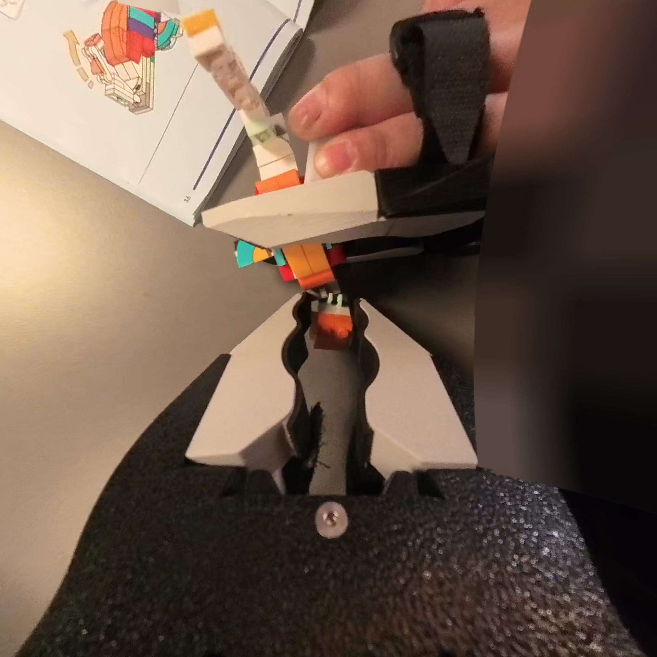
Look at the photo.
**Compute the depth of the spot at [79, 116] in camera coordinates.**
Depth: 0.134 m.

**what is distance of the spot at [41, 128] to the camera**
The spot at [41, 128] sits about 0.133 m away.

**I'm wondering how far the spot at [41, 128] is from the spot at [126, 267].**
I'd say 0.073 m.

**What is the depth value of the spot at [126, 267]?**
Its depth is about 0.145 m.

